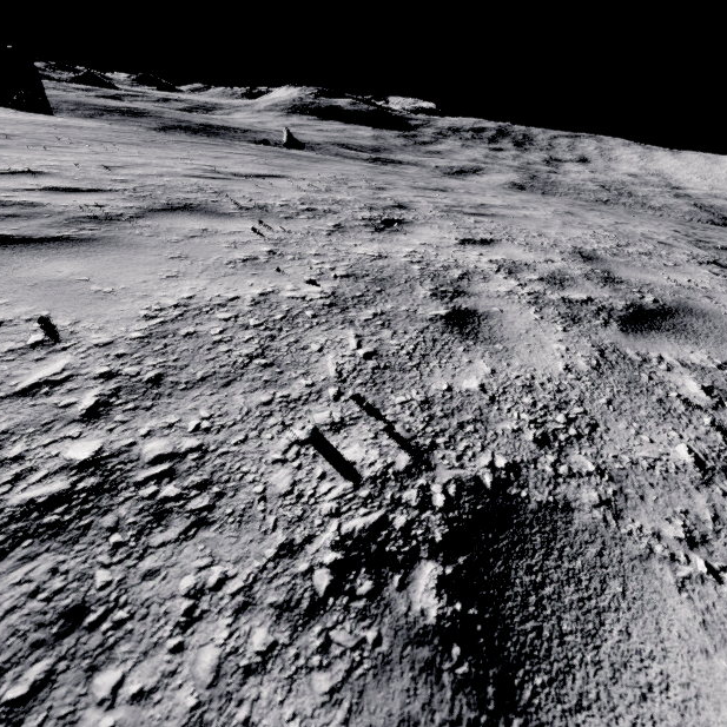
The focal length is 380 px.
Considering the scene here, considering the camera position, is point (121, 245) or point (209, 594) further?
point (121, 245)

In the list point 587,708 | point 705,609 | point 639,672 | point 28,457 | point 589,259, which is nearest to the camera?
point 587,708

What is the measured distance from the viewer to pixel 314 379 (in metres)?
1.39

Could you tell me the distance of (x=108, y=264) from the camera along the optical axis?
213 centimetres

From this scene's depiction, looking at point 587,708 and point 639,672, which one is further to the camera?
point 639,672

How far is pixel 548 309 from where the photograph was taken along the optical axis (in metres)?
2.31

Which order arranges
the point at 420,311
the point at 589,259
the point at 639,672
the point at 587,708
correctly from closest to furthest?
1. the point at 587,708
2. the point at 639,672
3. the point at 420,311
4. the point at 589,259

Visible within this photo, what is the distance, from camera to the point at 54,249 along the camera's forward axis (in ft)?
7.39

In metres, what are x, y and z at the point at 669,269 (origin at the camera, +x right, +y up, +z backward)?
(3.22, 0.99, -3.94)

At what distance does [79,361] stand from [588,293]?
3.00 metres

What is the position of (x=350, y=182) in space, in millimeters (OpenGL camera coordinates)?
(-283, 4012, -8300)

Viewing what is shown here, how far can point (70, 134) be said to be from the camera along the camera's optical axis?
30.7 feet

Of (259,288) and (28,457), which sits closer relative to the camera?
(28,457)

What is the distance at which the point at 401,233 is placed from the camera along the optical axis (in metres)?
3.86

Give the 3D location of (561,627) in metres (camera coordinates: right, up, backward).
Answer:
(0.40, -0.54, -0.77)

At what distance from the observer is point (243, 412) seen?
1.20 m

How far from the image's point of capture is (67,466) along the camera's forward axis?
38.0 inches

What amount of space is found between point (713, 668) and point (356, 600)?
0.71 meters

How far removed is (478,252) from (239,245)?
6.95 feet

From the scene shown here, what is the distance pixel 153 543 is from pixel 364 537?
1.52 ft

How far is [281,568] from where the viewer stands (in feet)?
2.65

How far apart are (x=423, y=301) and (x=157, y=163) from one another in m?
6.49

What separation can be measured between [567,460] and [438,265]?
80.3 inches
